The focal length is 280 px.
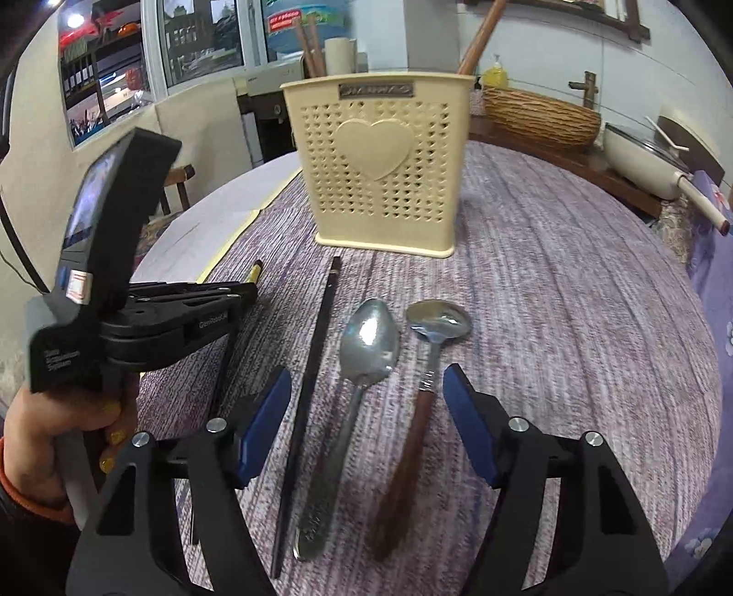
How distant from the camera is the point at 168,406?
0.150m

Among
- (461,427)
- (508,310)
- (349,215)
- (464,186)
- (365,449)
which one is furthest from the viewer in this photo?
(464,186)

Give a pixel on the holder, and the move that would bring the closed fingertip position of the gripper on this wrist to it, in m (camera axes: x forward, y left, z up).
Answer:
[380,169], offset (0.068, -0.009, 0.132)

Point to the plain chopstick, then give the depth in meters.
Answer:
[316, 366], 0.171 meters

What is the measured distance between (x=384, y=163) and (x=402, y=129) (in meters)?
0.032

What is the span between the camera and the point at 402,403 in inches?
5.98

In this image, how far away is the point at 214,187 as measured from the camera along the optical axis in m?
0.847

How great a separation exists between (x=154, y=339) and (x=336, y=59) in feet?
2.641

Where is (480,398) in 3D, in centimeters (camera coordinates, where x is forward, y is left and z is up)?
(8.8, -3.9, -3.5)

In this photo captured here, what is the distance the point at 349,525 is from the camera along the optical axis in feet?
0.341

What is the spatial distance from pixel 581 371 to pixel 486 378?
2.94 inches

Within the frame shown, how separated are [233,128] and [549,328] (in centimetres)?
106.8

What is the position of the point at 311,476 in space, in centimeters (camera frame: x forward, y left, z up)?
(12.3, 2.9, -9.4)

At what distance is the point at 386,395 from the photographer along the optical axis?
0.156 m

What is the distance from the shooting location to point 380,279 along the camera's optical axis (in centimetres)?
22.6

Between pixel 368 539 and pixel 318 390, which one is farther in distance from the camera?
pixel 318 390

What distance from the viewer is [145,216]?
0.084m

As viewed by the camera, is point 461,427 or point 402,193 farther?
point 402,193

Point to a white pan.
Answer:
(641, 156)

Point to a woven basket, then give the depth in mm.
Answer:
(540,119), 501 mm

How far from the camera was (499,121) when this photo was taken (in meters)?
0.614
